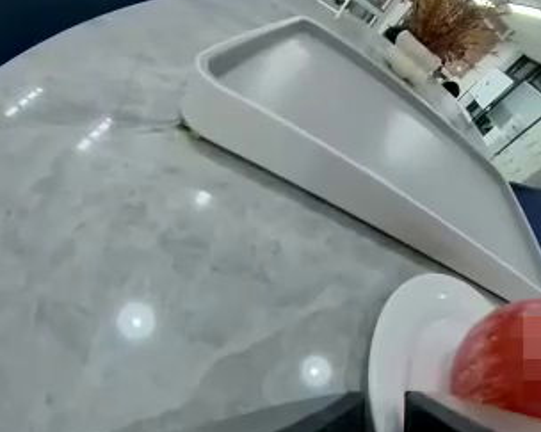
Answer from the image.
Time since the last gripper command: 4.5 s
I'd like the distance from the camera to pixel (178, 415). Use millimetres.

77mm

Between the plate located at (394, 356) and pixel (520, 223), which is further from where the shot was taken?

Pixel (520, 223)

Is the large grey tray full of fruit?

No, the tray looks empty.

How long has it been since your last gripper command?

It has been 4.5 seconds since my last gripper command.

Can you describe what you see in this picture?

A glossy grey marbled table holds a large grey tray and a white plate with a round red object on it, with a dried plant and a bright room in the background.

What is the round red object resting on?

A white plate

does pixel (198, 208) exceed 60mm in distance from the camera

Yep

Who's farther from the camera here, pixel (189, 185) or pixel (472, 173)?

Pixel (472, 173)

